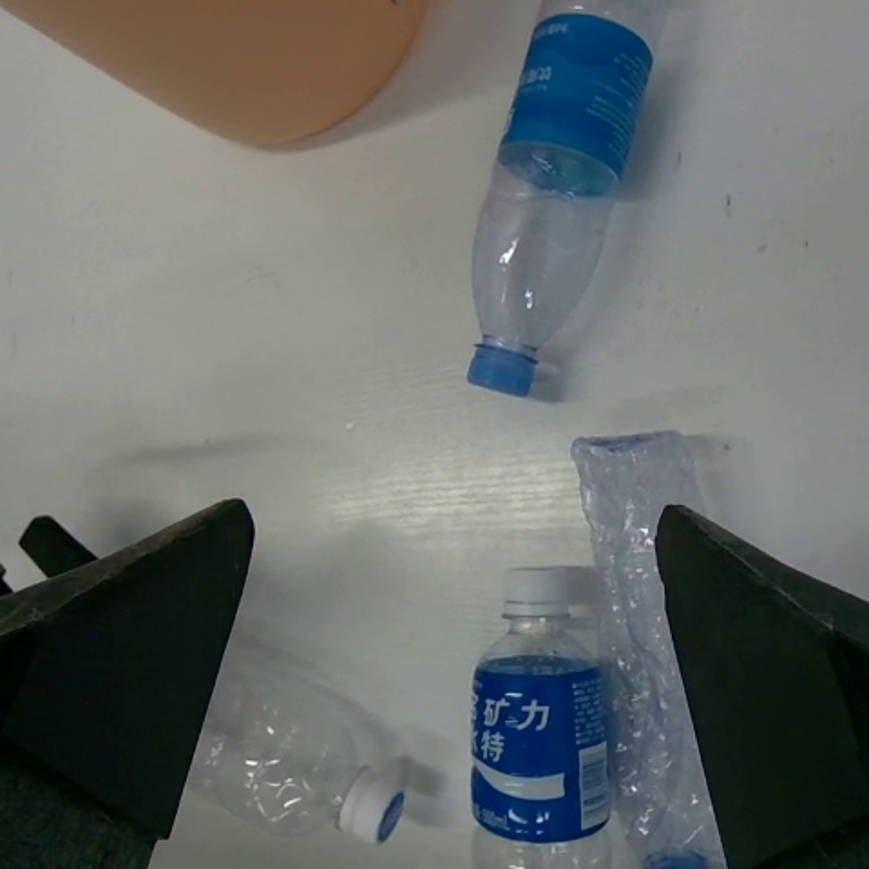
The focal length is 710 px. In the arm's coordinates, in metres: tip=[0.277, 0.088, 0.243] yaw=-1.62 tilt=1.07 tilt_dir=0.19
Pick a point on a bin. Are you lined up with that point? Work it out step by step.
Bin: pixel (245, 64)
Where the gripper would land if it went straight down: (638, 529)
Gap right in the picture ≈ -0.178 m
Gap up in the picture ≈ 0.239 m
Picture right, in the arm's axes = (cos(yaw), sin(yaw)) = (cos(-1.62), sin(-1.62)) = (-0.049, -0.999)
Picture up, in the arm's axes = (-sin(yaw), cos(yaw)) = (0.999, -0.049)
Move = gap right × picture right + gap up × picture up = -0.178 × (-0.049, -0.999) + 0.239 × (0.999, -0.049) = (0.247, 0.166) m
Goal = tip + move = (0.277, 0.088) + (0.247, 0.166) = (0.524, 0.254) m
Length of the move = √(0.247² + 0.166²) = 0.298 m
Lined up (within 0.02 m)? 0.298 ≥ 0.02, so no
